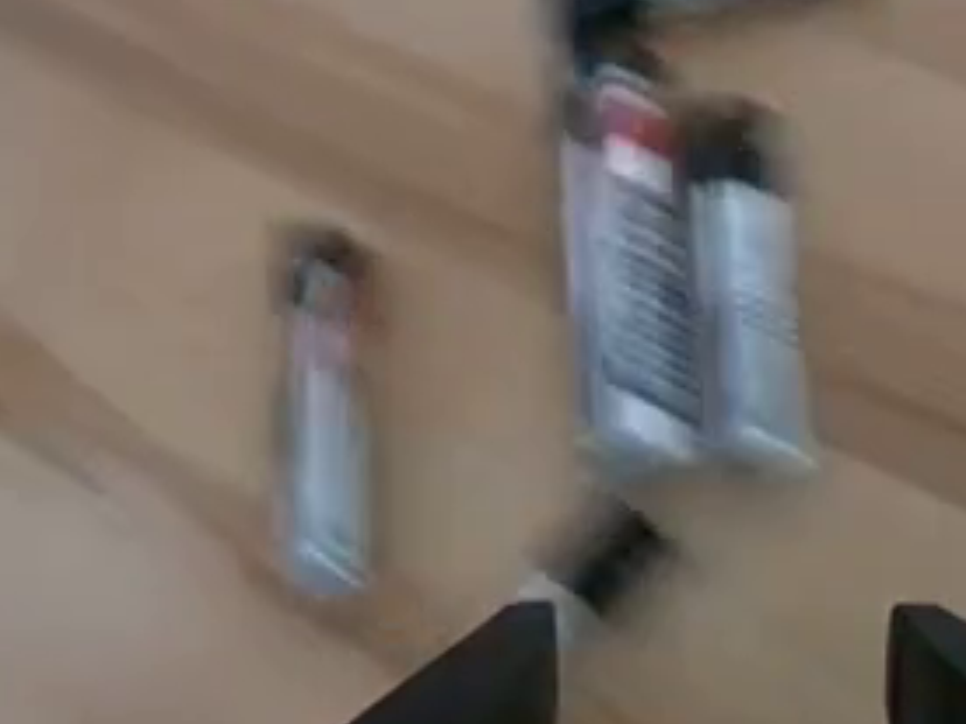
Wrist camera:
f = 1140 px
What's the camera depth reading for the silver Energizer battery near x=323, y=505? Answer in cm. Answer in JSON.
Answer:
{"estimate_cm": 14.0}
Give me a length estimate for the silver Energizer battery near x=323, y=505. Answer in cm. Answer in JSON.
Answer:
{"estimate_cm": 4.8}
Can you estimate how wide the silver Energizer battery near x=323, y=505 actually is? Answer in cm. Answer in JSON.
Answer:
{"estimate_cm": 1.1}
